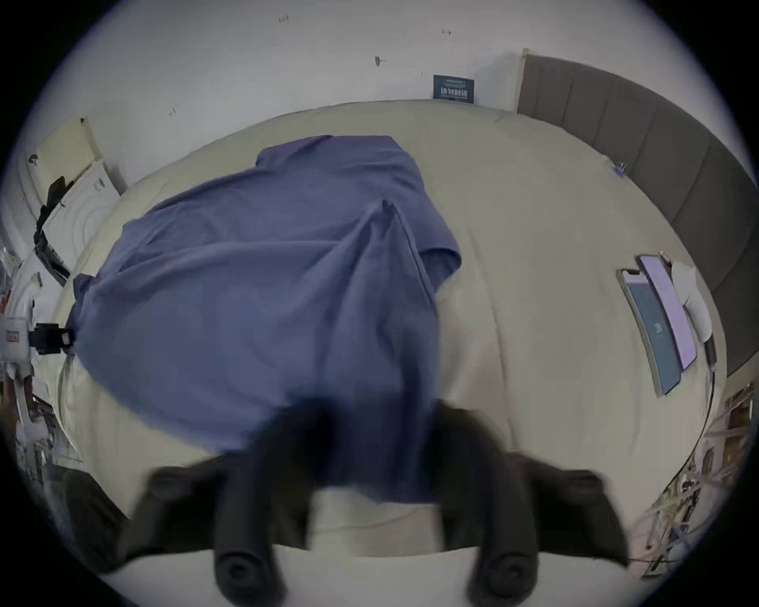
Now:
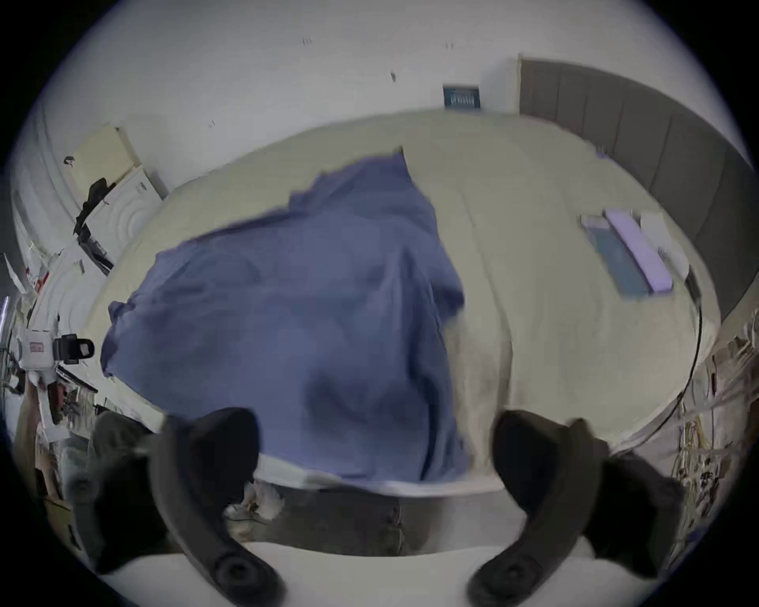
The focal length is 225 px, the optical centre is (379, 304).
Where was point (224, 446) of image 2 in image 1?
on the gripper
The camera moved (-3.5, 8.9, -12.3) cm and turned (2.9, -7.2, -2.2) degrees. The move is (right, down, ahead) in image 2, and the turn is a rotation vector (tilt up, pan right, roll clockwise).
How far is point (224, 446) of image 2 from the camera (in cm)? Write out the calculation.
Same point in image 1: it moves with the camera, so can't triangulate
Depth by eye ≈ 6.0 cm
